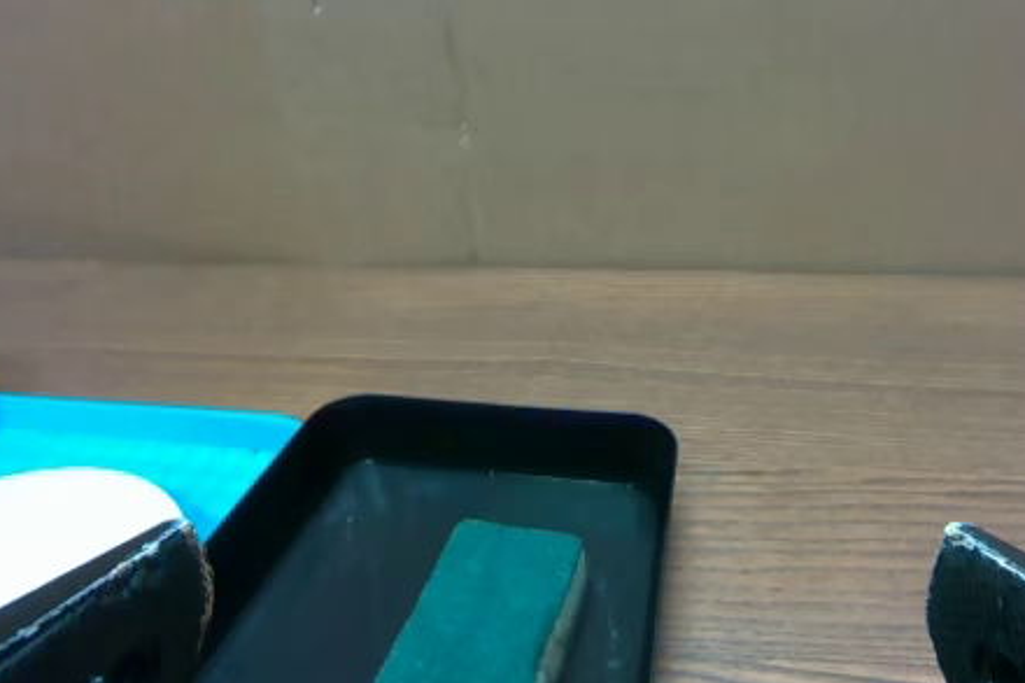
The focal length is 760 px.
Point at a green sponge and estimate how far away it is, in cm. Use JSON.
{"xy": [481, 642], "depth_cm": 26.8}
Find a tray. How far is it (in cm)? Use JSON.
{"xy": [397, 465], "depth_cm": 40.3}
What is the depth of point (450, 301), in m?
0.597
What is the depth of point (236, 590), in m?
0.318
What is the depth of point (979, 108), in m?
0.533
